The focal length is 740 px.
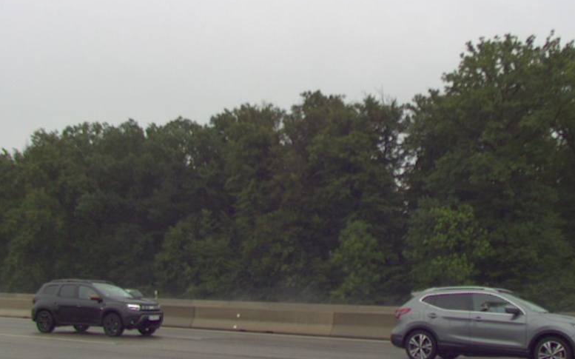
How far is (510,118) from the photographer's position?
67307 millimetres

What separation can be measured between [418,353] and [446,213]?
50358mm

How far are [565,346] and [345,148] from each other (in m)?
59.2

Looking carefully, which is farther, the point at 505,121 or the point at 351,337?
the point at 505,121

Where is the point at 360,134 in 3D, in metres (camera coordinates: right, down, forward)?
(7.54, -4.44, 76.77)

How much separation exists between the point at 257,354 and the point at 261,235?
2265 inches

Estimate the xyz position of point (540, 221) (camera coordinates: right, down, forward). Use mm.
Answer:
(22525, 3687, 65783)

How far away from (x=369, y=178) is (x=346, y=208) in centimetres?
411

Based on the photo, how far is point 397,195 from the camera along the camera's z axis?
74309 mm

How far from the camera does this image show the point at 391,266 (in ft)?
247

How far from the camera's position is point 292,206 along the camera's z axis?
7313cm

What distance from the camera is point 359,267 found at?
6791 centimetres

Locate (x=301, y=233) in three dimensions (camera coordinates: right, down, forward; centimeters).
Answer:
(137, 515, 7170)

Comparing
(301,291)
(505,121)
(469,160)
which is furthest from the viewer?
(505,121)

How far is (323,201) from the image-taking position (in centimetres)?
7395

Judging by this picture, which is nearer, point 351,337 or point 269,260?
point 351,337

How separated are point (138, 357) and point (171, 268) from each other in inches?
2536

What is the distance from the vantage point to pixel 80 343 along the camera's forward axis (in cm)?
1918

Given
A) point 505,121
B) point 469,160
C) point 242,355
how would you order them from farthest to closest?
point 505,121 > point 469,160 > point 242,355

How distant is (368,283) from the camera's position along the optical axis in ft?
227

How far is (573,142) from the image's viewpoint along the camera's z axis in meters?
79.6

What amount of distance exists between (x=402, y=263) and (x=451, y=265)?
1163cm

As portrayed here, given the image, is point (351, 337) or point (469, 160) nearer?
point (351, 337)
